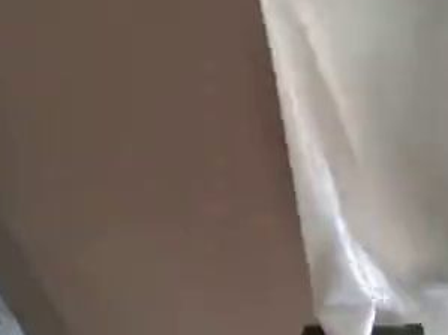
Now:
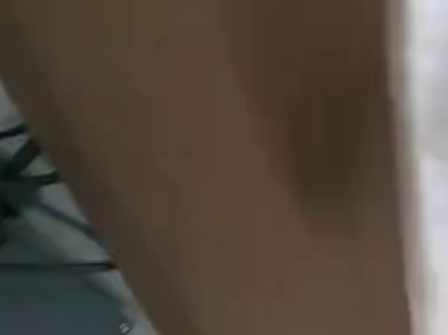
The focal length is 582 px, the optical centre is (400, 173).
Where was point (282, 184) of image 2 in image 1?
[153, 177]
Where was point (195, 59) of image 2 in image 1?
[56, 31]
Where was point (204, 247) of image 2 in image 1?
[73, 242]
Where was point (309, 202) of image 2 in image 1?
[182, 199]
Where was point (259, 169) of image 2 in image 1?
[129, 159]
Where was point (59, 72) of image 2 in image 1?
out of view
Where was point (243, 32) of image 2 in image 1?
[106, 5]
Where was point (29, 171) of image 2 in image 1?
out of view
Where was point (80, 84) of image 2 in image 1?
out of view
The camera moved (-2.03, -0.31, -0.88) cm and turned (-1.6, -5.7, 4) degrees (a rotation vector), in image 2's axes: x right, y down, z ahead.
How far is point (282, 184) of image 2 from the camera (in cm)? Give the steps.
Same point in image 1: (153, 177)
Lens distortion: small
Without the rotation = (153, 177) rotated by (1.6, 5.7, -4) degrees = (219, 176)
Disparity in x = 219 - 282 = -63 px
Pixels from centre = 219 - 400 = -181 px
Depth = (focal length * move right - pixels from centre * move ahead) / disparity = (582 * (-2.03) - (-181) * (-0.88)) / (-63) = (-1181.46 - 159.28) / (-63) = -1340.74 / (-63) = 21.3 cm
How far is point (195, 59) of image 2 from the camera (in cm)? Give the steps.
Same point in image 1: (56, 31)
Lens distortion: small
Without the rotation = (56, 31) rotated by (1.6, 5.7, -4) degrees = (119, 43)
Disparity in x = 119 - 195 = -76 px
Pixels from centre = 119 - 400 = -281 px
Depth = (focal length * move right - pixels from centre * move ahead) / disparity = (582 * (-2.03) - (-281) * (-0.88)) / (-76) = (-1181.46 - 247.28) / (-76) = -1428.74 / (-76) = 18.8 cm
